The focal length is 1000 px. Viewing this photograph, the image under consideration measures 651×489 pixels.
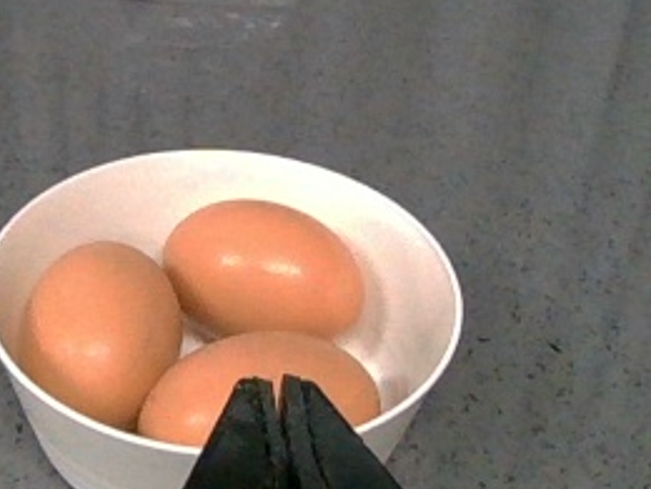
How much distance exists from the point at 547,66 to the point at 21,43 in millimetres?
246

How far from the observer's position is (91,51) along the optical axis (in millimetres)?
450

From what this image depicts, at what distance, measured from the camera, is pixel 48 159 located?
369 mm

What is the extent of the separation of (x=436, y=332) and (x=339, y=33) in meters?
0.273

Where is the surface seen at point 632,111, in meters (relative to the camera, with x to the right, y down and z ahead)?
(0.129, -0.058, 0.447)

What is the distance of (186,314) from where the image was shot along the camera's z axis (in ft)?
0.887

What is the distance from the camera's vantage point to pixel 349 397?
0.738ft

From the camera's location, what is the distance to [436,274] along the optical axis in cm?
26.0

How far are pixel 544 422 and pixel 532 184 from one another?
12.8 centimetres

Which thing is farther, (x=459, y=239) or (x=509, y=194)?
(x=509, y=194)

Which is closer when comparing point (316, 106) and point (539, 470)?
point (539, 470)

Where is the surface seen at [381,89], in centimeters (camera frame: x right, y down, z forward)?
(2.4, -6.9, 44.5)

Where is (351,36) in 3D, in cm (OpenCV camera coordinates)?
(1.2, -10.2, 49.0)

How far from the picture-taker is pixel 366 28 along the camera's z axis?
0.500 metres

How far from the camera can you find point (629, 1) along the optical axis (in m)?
0.559

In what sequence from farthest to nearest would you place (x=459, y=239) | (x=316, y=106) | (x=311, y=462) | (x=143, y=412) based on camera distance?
(x=316, y=106), (x=459, y=239), (x=143, y=412), (x=311, y=462)

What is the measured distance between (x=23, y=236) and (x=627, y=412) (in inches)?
6.76

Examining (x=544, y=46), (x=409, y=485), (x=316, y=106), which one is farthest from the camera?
(x=544, y=46)

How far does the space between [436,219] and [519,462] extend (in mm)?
112

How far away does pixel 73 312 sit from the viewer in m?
0.237

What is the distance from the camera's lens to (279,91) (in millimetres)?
434

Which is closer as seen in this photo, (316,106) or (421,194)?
(421,194)

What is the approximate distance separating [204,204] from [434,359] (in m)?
0.087
